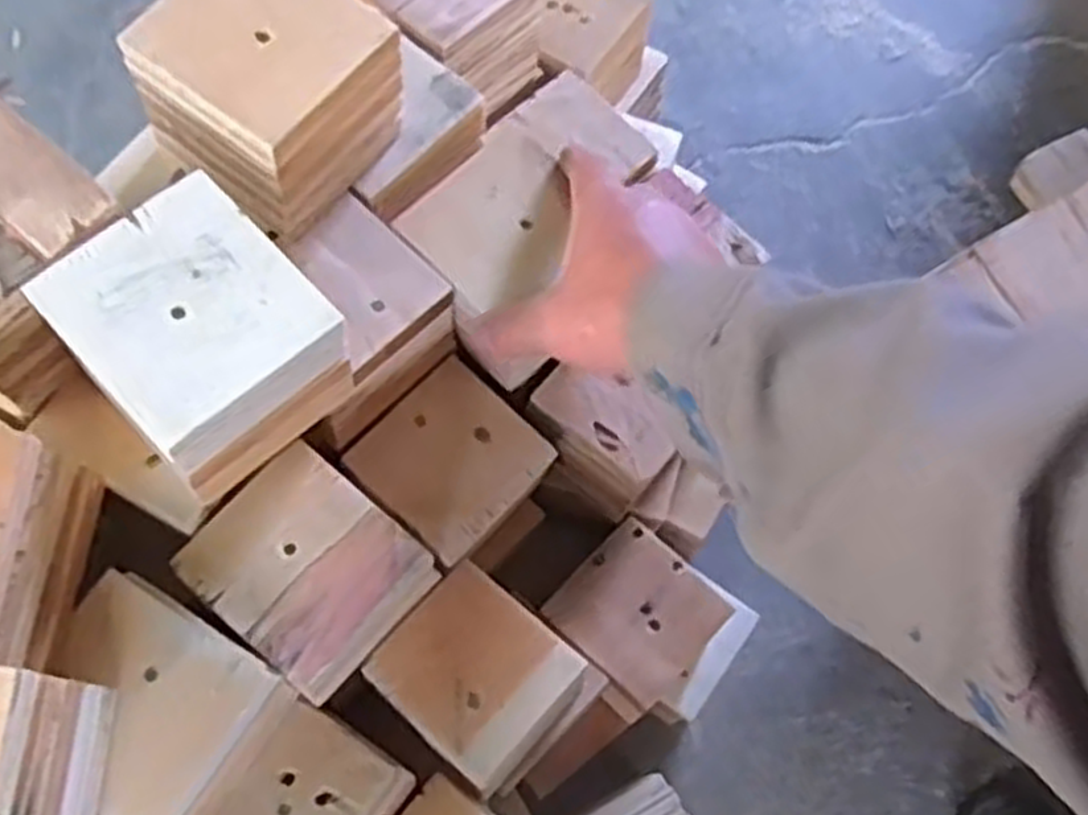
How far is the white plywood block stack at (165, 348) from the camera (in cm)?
44.2
